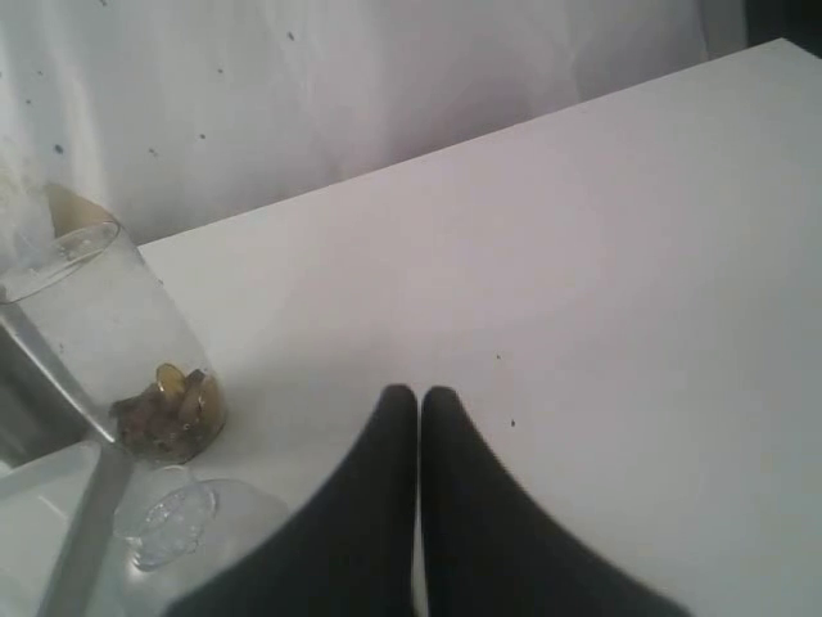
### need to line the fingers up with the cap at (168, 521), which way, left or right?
left

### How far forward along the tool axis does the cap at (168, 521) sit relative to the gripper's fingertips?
approx. 21.0 cm

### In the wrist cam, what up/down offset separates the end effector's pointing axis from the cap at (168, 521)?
down by 19.6 cm

